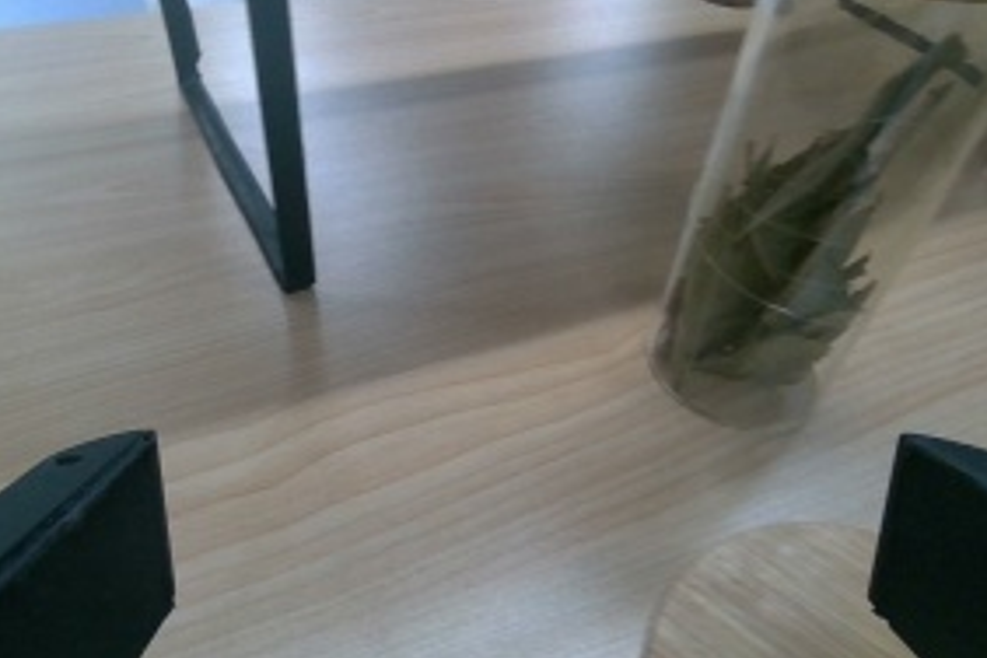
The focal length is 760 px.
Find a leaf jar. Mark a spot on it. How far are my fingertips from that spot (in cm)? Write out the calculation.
Where the fingertips would meet: at (519, 463), depth ≈ 11.4 cm
Leaf jar: at (869, 85), depth ≈ 17.6 cm
Ahead = object depth - fingertip depth = 17.6 - 11.4 = 6.2 cm
Right of the fingertips ≈ 8.7 cm
Down from the fingertips ≈ -8.4 cm
Total distance = √(ahead² + right² + down²) = √(6.2² + 8.7² + (-8.4)²) = 13.6 cm
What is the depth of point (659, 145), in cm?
39.3
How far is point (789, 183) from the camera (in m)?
0.202
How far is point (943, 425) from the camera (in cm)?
26.6
